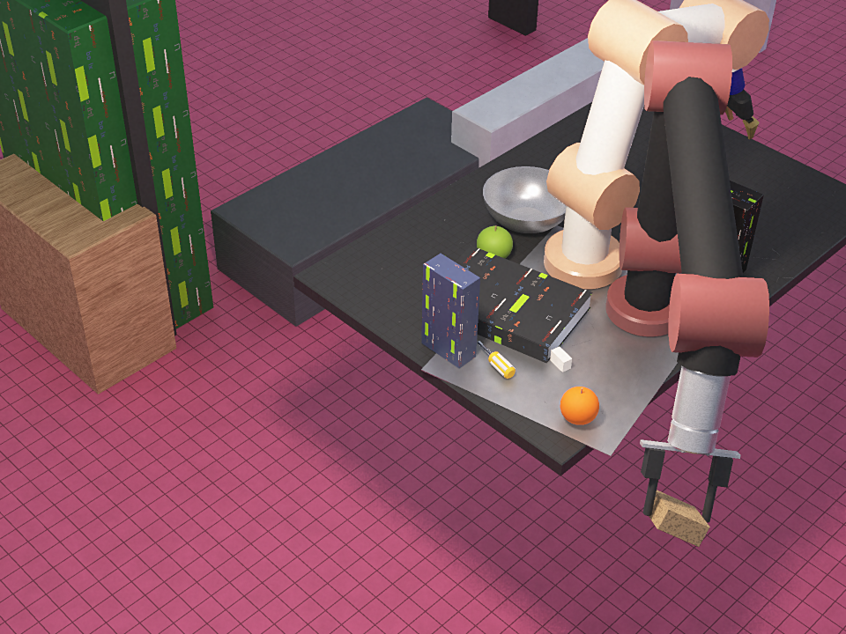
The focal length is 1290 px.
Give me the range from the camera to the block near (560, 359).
around 2.08 m

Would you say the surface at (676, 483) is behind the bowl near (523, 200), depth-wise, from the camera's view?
yep

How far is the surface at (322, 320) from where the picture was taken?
around 3.34 m

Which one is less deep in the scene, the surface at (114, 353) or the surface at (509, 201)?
the surface at (509, 201)

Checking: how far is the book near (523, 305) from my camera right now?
around 2.16 m

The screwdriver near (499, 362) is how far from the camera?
around 2.07 m

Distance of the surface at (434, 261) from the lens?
around 2.03 m

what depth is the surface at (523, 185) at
around 2.42 m

